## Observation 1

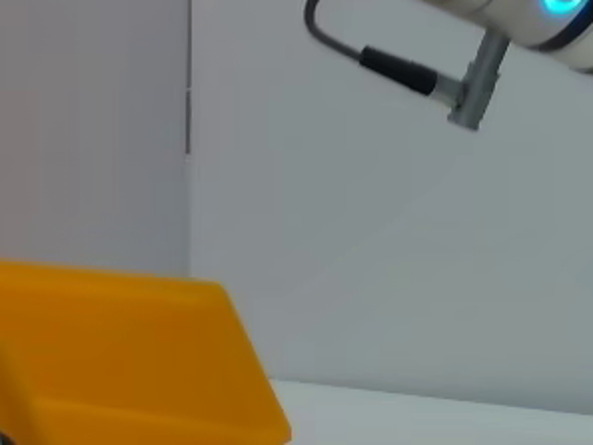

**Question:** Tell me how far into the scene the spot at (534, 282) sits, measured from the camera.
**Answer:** 79.4cm

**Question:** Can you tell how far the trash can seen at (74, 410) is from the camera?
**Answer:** 53.7cm

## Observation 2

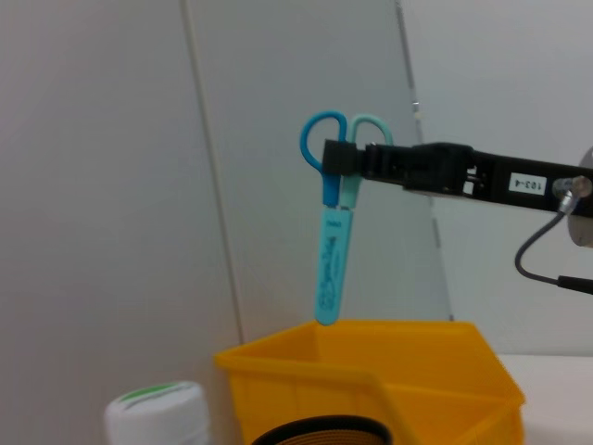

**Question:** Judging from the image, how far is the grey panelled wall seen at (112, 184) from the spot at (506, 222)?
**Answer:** 53.9cm

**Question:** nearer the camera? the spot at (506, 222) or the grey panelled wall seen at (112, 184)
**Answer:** the grey panelled wall seen at (112, 184)

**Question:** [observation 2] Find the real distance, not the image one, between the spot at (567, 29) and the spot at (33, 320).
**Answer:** 68.1cm

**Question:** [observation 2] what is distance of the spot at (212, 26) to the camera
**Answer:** 56.7cm

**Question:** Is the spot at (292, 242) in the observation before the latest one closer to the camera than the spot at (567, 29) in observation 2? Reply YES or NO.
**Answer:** NO

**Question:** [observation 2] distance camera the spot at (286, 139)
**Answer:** 62.7cm

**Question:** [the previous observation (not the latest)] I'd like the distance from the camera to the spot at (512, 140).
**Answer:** 79.5cm

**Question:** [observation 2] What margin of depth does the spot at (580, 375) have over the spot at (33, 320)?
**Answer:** 24.3cm

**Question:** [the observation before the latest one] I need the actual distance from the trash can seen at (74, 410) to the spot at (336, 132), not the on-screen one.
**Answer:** 35.7cm

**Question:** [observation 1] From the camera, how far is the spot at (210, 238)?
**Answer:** 88.1cm

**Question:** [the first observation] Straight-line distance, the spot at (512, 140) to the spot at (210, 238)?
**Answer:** 23.0cm

